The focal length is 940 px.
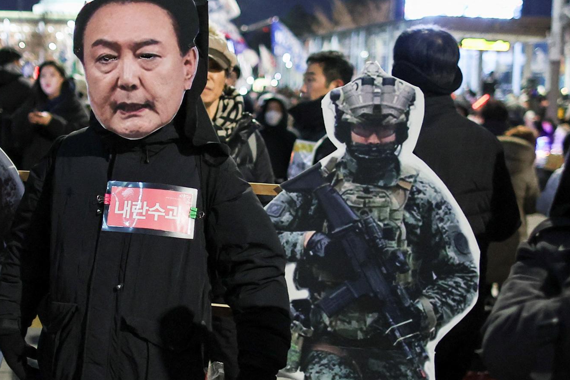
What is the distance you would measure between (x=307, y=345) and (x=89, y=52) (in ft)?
4.14

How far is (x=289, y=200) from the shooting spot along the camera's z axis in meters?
3.43

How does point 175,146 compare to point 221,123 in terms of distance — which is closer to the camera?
point 175,146

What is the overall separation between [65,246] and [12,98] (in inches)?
139

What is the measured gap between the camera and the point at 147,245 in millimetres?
2927

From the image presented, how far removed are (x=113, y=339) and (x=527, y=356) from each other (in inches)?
62.2

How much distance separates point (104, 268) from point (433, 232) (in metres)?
1.16

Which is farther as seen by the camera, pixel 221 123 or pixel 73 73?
pixel 73 73

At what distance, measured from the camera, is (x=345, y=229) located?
332cm

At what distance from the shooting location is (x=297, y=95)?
1703cm

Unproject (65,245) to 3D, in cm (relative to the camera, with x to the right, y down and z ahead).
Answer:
(-71, 18, 298)

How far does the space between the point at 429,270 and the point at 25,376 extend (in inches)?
56.9

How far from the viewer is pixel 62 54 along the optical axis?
34.6 metres

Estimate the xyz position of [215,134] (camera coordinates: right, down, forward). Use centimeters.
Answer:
(-23, -18, 313)

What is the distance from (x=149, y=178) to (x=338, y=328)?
2.86ft

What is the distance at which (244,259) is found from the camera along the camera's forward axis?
2.98m

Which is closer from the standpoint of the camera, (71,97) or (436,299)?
(436,299)

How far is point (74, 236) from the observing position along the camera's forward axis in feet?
9.78

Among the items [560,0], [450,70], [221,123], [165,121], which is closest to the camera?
[165,121]

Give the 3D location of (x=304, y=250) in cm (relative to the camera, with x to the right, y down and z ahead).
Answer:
(7, 22, 336)

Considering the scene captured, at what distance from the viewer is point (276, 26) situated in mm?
15964

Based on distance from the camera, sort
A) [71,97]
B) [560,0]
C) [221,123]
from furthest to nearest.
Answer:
[560,0], [71,97], [221,123]

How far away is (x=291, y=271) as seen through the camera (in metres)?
3.38
